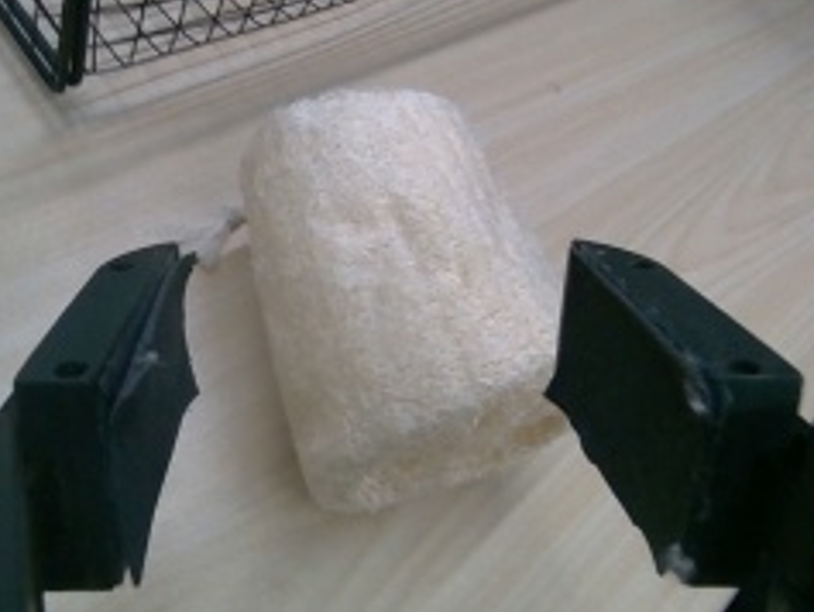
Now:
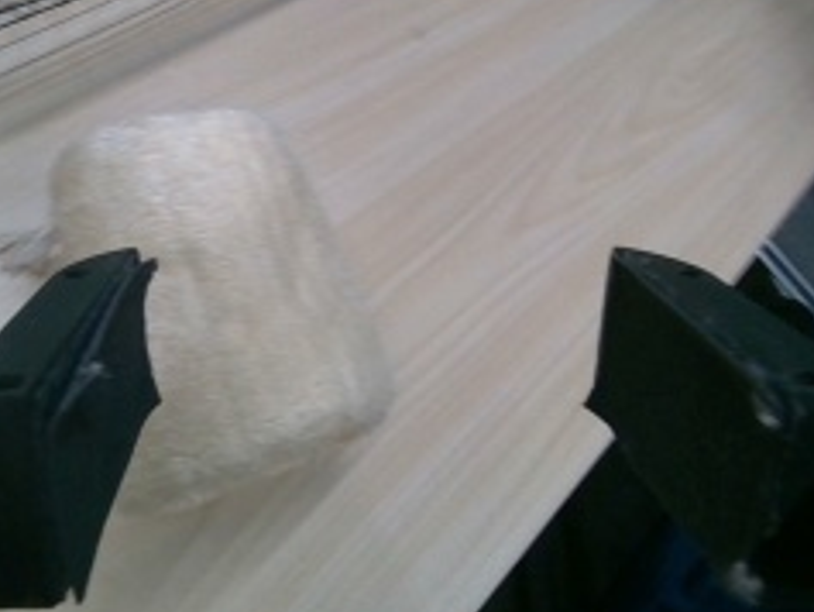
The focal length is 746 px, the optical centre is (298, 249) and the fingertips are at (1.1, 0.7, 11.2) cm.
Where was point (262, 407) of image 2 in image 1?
[489, 349]
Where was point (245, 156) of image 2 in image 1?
[443, 129]
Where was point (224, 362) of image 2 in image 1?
[444, 308]
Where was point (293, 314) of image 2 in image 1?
[508, 266]
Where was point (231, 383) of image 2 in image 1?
[453, 327]
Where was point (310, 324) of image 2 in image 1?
[525, 278]
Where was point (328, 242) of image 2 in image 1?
[519, 224]
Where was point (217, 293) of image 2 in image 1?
[431, 245]
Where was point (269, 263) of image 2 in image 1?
[479, 220]
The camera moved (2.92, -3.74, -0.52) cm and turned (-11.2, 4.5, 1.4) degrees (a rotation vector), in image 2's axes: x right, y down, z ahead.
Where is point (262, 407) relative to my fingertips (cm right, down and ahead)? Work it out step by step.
In image 1: (489, 349)
Lens distortion: small
Corrected for the turn = (489, 349) rotated by (11.2, -4.5, -1.4) degrees = (427, 198)
Shift in y = 198 - 407 = -209 px
Pixels from centre = 198 - 249 = -51 px
Depth = (focal length × move down - pixels from centre × move ahead) / shift = (746 × (-3.74) - (-51) × (-0.52)) / (-209) = (-2790.04 - 26.52) / (-209) = -2816.56 / (-209) = 13.5 cm
Right of the camera = (x - centre x) × depth / focal length = (262 - 298) × 13.5 / 746 = -0.7 cm
Down from the camera = (y - centre y) × depth / focal length = (407 - 249) × 13.5 / 746 = 2.9 cm
Offset = (right, down, depth) - fingertips = (-0.7, 2.9, 13.5) - (1.1, 0.7, 11.2) = (-1.8, 2.2, 2.3) cm
Between the fingers? no
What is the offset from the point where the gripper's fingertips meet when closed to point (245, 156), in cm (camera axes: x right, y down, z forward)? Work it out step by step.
In image 1: (443, 129)
Lens distortion: small
Corrected for the turn = (443, 129) rotated by (11.2, -4.5, -1.4) degrees = (384, -28)
Shift in y = -28 - 156 = -184 px
Pixels from centre = -28 - 249 = -277 px
Depth = (focal length × move down - pixels from centre × move ahead) / shift = (746 × (-3.74) - (-277) × (-0.52)) / (-184) = (-2790.04 - 144.04) / (-184) = -2934.08 / (-184) = 15.9 cm
Right of the camera = (x - centre x) × depth / focal length = (245 - 298) × 15.9 / 746 = -1.1 cm
Down from the camera = (y - centre y) × depth / focal length = (156 - 249) × 15.9 / 746 = -2.0 cm
Offset = (right, down, depth) - fingertips = (-1.1, -2.0, 15.9) - (1.1, 0.7, 11.2) = (-2.2, -2.7, 4.7) cm
Between the fingers? no
